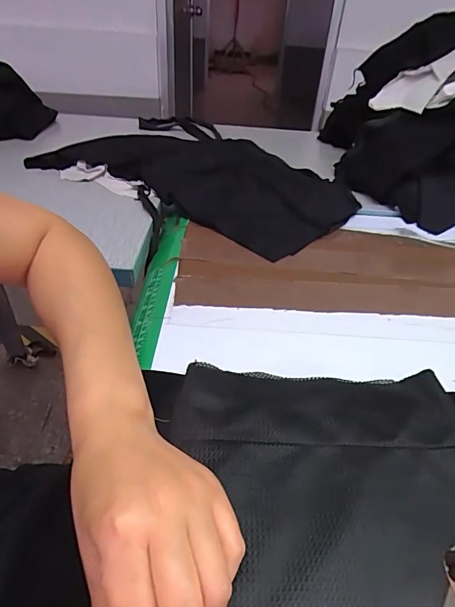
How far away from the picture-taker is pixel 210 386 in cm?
32.4

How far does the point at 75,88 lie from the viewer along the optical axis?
206.5 centimetres

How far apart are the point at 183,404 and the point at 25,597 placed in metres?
0.251

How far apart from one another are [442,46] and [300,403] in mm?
614

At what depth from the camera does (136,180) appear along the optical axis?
0.596m

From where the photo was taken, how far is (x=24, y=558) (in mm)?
385

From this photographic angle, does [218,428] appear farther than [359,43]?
No

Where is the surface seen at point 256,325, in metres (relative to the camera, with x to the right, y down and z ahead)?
(0.029, 0.022, 0.398)

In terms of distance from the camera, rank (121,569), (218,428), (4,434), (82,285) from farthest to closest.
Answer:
(4,434) → (82,285) → (218,428) → (121,569)

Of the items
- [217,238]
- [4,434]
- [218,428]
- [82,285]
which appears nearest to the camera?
[218,428]

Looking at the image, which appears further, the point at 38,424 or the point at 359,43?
the point at 359,43

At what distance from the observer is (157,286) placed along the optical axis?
0.450 metres

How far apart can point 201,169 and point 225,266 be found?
238 millimetres

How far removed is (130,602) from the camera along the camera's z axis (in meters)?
0.174

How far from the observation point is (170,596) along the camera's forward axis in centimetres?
17.3

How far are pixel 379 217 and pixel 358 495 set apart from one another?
0.437m

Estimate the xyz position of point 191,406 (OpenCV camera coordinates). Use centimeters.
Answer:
(-2.8, 7.8, 30.9)

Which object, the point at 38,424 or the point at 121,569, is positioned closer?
the point at 121,569

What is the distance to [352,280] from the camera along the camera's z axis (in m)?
0.469

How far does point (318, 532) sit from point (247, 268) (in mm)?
289

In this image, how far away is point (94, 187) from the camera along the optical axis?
604 mm

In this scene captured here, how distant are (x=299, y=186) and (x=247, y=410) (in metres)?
0.390

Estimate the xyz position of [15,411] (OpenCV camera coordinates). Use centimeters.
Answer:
(-59.6, 30.3, 114.5)
